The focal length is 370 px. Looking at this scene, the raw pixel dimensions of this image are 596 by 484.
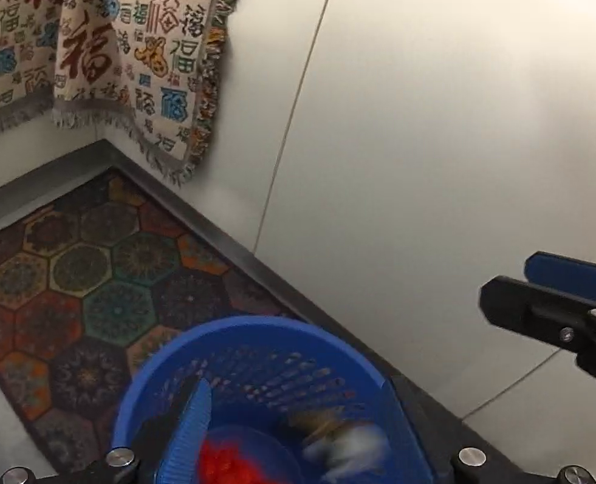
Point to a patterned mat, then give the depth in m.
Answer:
[84,276], 0.573 m

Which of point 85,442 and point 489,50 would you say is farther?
point 85,442

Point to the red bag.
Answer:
[245, 479]

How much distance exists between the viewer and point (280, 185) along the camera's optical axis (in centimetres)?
50.1

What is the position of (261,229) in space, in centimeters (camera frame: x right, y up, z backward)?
(-5.5, 2.0, -56.1)

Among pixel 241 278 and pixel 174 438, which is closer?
pixel 174 438

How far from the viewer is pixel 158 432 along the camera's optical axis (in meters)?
0.079

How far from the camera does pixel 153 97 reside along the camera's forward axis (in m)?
0.493

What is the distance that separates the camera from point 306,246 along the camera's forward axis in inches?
20.38

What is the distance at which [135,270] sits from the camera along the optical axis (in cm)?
60.7

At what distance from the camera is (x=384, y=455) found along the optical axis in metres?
0.286

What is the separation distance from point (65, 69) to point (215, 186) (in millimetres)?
330

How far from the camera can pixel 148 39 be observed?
0.430 meters

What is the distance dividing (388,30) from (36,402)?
2.098 feet

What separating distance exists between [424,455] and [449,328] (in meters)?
0.389

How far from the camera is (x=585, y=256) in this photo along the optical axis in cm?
28.2

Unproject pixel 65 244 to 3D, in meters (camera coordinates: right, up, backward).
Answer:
(-0.434, 0.008, -0.606)

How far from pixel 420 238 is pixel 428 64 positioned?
0.189 m

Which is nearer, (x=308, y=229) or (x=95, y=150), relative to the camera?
(x=308, y=229)

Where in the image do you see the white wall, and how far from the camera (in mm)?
[479,99], 302 mm

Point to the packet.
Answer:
(345, 443)
